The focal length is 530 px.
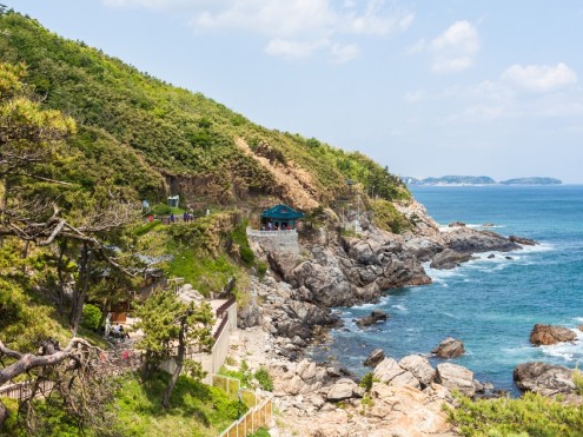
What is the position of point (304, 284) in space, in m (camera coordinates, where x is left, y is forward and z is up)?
(-1.32, 52.05, -6.46)

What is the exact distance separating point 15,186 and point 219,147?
36.3 metres

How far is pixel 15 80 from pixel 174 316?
42.0 ft

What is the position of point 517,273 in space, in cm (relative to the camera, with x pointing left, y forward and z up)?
(-2929, 6661, -719)

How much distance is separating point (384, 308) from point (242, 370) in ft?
80.3

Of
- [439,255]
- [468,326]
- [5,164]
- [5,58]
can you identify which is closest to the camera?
[5,164]

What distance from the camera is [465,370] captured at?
33.8 m

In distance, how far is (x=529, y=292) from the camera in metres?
56.6

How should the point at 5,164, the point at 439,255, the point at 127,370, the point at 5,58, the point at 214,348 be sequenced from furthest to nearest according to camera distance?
the point at 439,255, the point at 5,58, the point at 214,348, the point at 127,370, the point at 5,164

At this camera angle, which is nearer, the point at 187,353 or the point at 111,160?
the point at 187,353

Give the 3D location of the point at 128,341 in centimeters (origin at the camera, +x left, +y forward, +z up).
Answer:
(825, 2793, -625)

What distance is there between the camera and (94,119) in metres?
59.1

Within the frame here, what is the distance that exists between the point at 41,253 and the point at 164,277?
11.8 m

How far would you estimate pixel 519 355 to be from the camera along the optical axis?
127 ft

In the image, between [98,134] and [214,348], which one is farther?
[98,134]

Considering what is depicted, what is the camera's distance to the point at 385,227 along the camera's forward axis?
75.9 metres

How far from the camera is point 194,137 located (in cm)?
6321

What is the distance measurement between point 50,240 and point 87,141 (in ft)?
145

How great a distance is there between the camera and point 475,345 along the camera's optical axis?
41194mm

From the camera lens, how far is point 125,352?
23.9 m

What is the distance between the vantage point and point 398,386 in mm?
29987

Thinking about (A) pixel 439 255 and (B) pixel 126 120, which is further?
(A) pixel 439 255

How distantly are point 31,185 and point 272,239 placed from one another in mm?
29207
